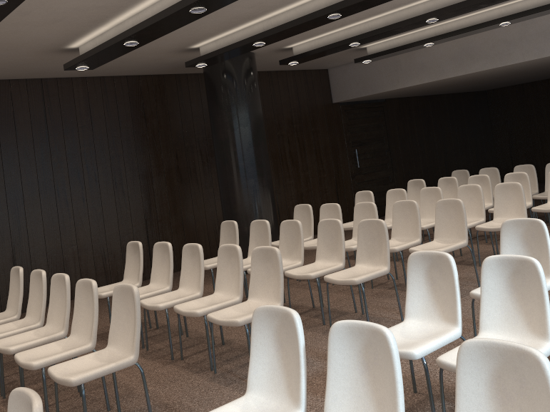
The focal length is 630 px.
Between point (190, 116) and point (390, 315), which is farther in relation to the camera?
point (190, 116)

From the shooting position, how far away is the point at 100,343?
259 inches

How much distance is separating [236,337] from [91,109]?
15.9ft

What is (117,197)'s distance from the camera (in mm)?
9589

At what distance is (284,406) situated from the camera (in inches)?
120

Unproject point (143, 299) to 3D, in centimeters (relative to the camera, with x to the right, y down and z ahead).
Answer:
(-120, 84, 598)

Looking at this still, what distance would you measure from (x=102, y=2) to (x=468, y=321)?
418 centimetres

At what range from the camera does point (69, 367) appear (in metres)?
4.28

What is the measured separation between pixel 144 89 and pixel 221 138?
5.90 feet

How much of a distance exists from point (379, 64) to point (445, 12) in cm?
447

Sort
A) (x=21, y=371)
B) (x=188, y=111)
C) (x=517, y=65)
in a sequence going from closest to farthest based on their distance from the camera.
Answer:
(x=21, y=371), (x=517, y=65), (x=188, y=111)

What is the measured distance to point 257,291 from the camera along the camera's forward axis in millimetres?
5259

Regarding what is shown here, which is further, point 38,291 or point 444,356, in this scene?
point 38,291

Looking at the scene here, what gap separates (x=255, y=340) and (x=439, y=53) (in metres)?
8.07

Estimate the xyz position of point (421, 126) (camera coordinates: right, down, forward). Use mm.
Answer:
(3342, -1794, 13978)

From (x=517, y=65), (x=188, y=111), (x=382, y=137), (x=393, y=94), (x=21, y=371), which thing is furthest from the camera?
(x=382, y=137)

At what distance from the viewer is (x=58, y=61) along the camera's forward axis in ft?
25.7

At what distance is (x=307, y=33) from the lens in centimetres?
812

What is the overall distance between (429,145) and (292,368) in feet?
38.6

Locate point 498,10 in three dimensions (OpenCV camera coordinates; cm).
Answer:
(302, -262, 801)

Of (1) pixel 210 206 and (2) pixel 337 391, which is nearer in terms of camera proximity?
(2) pixel 337 391

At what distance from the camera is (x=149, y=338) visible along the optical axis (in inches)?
256

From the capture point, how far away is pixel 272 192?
922 cm
